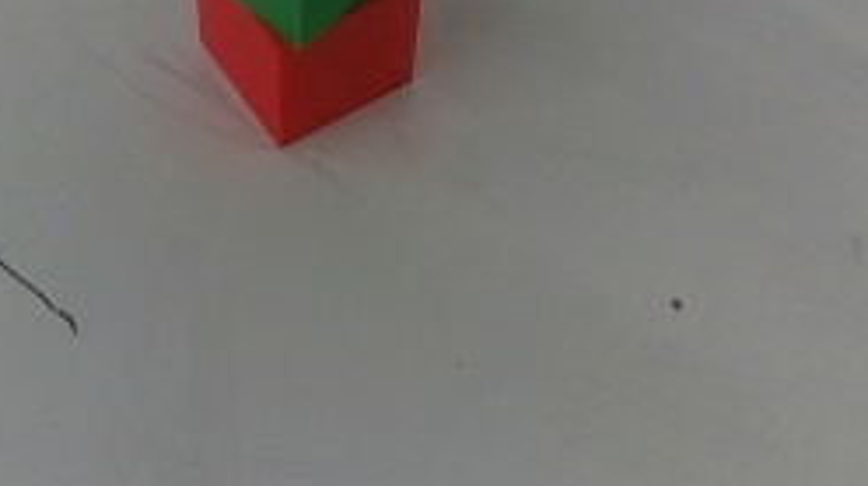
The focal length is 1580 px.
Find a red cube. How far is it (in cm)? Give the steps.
Position in the image: (320, 68)
Opposite edges: (214, 60), (413, 53)
Size in the image = √((413 - 214)² + (60 - 53)²) = 199 px
True size ≈ 6.1 cm
Depth = focal length · true size / size in the image = 1580 · 6.1 / 199 = 48.4 cm
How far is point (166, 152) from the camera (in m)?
0.48
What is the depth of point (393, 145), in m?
0.48
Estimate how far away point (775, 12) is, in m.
0.51
